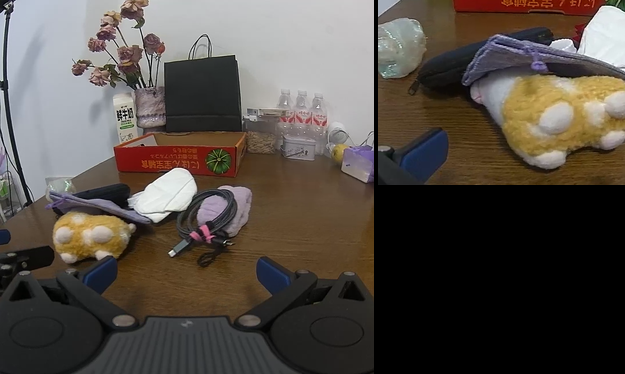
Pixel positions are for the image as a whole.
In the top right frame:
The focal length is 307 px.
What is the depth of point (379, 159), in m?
0.083
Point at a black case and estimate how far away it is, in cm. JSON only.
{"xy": [449, 65], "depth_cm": 26.7}
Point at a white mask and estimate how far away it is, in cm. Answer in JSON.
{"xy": [619, 38], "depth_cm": 33.3}
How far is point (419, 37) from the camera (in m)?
0.322
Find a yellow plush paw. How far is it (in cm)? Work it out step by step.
Position in the image: (568, 114)
Opposite edges: (539, 127), (573, 111)
Size in the image = √((573 - 539)² + (127 - 111)²) = 38 px
Actual size ≈ 2.4 cm
Distance from the camera = focal length × actual size / size in the image = 307 × 2.4 / 38 = 19.4 cm
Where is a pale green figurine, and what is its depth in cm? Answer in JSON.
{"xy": [396, 48], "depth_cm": 29.9}
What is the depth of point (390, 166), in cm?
8.0
